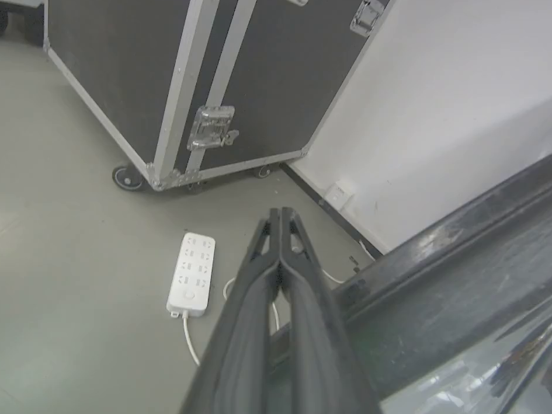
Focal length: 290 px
Say whether the spot at (245, 221) is located less than 60 cm from the camera that shot this. Return JSON. Answer: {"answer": false}
Say whether the white power strip at (191, 272) is located less than 200 cm from the camera that shot this. Return JSON. Answer: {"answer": true}
Say whether the spot at (42, 314) is located less than 20 cm from the camera that shot this. Return JSON. Answer: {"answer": false}
Say whether the spot at (378, 92) is located less than 200 cm from the camera that shot this. Return JSON. Answer: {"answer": true}
Say whether the spot at (72, 256) is located less than 100 cm from the camera that shot this. Return JSON. Answer: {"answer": true}
Say whether the spot at (337, 211) is located less than 50 cm from the camera that shot this. Return JSON. Answer: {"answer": false}
